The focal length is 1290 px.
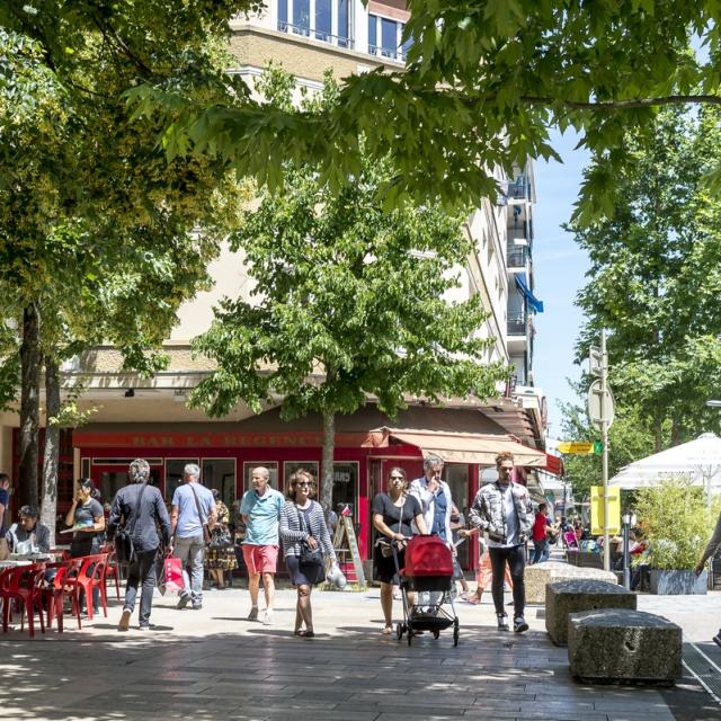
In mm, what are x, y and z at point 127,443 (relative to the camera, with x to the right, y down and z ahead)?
(-5432, 1933, 30219)

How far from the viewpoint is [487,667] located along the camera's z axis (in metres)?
11.1

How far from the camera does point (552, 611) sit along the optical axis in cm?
1300

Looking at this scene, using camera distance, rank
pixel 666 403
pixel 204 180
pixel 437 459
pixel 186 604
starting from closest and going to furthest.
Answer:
pixel 204 180, pixel 437 459, pixel 186 604, pixel 666 403

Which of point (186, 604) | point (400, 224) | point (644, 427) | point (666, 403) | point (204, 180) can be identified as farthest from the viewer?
point (644, 427)

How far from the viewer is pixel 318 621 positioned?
15680 millimetres

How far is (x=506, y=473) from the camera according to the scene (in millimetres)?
14312

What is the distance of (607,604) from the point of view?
39.9ft

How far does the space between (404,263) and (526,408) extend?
41.0 feet

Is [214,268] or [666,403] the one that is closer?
[214,268]

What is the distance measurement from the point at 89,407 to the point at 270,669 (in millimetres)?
19969

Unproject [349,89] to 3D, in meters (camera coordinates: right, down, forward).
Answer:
(-0.06, -1.62, 7.76)

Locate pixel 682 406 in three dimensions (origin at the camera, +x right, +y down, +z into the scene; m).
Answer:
(8.92, 1.27, 35.91)

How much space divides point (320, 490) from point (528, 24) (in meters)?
20.9

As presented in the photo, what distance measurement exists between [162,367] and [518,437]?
14.1 metres

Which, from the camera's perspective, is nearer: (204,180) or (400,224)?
(204,180)

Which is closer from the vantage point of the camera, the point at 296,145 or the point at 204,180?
the point at 296,145

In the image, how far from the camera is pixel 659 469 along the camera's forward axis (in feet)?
77.9

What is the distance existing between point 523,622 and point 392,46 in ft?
73.3

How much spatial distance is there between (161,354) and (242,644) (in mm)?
14358

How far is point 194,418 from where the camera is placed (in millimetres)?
29781

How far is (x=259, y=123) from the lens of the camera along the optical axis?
782cm

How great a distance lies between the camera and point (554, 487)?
62531 mm
